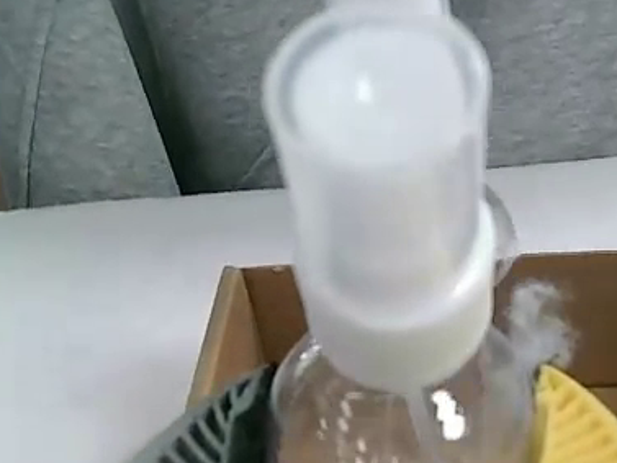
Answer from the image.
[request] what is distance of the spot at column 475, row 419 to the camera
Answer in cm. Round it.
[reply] Looks like 10 cm.
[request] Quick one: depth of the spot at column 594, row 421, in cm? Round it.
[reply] It's 10 cm away.
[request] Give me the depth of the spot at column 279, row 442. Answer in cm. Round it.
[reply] I'd say 11 cm.
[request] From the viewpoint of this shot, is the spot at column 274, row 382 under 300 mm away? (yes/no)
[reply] Yes
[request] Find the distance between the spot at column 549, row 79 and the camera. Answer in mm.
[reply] That's 336 mm.
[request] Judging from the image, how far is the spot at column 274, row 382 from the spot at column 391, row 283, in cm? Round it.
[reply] approx 4 cm
